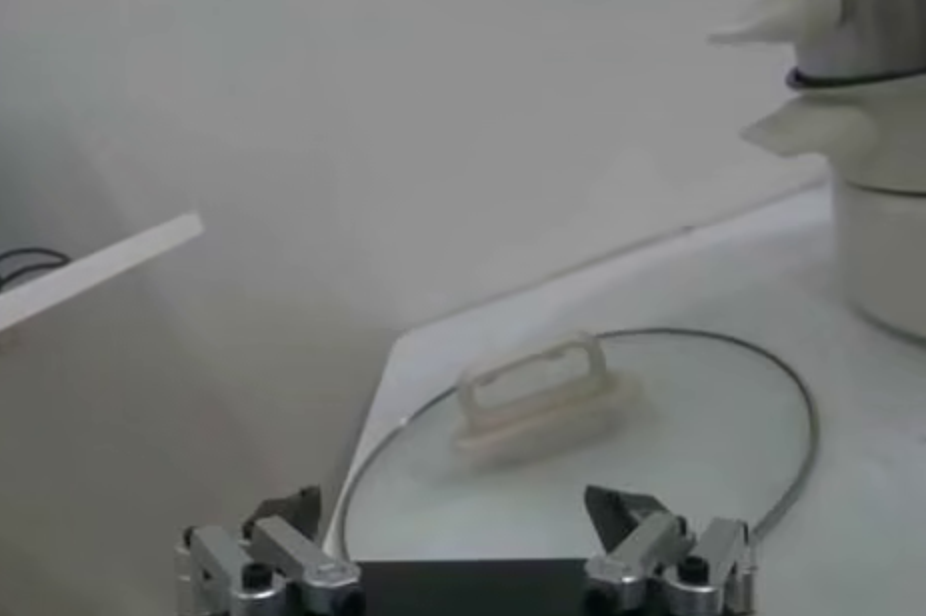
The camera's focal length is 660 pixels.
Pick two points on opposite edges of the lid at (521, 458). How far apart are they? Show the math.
True span: about 29.3 cm
Opposite edges: (348, 490), (812, 405)
Span in pixels = sqrt((812 - 348)^2 + (490 - 405)^2) = 472 px
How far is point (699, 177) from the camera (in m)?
0.660
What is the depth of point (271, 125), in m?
0.683
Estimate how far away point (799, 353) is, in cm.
39.9
